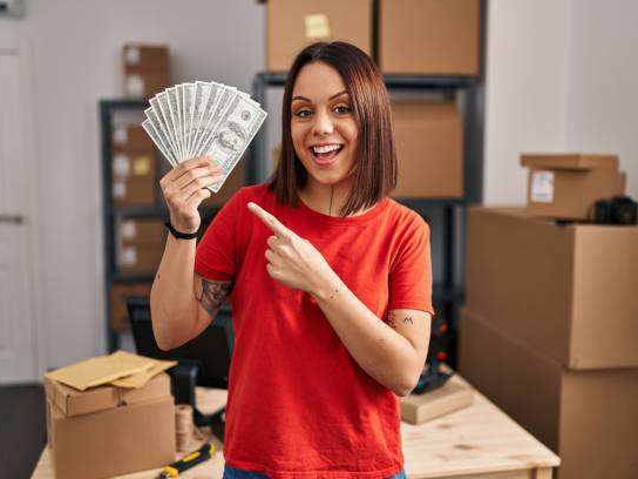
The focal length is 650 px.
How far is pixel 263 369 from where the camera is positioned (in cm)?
101

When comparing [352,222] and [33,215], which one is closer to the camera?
[352,222]

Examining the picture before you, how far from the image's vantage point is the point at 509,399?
7.36 ft

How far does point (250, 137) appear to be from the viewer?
1058 millimetres

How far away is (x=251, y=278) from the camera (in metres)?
1.03

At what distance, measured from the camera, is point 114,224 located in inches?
163

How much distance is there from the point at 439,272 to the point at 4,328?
288cm

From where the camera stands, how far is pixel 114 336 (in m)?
3.83

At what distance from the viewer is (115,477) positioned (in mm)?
1392

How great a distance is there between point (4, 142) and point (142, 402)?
338 cm

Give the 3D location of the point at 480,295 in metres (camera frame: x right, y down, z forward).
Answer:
(0.61, 0.21, 2.45)

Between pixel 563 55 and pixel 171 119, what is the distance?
7.56ft

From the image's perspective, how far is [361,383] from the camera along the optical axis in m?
1.02

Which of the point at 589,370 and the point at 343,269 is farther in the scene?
the point at 589,370

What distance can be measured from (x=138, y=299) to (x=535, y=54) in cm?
207

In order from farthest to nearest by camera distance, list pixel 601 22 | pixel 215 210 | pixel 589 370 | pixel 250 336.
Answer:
pixel 215 210, pixel 601 22, pixel 589 370, pixel 250 336

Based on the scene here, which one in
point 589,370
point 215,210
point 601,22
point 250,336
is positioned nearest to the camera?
point 250,336

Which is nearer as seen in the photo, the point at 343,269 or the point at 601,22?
the point at 343,269

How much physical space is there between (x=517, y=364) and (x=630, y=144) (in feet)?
2.97

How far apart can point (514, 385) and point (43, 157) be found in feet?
10.8

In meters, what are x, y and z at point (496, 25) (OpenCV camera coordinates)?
(0.77, -0.93, 2.82)

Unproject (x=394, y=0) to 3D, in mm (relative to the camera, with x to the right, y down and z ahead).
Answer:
(326, -1027, 2805)

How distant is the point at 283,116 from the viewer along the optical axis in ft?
3.50
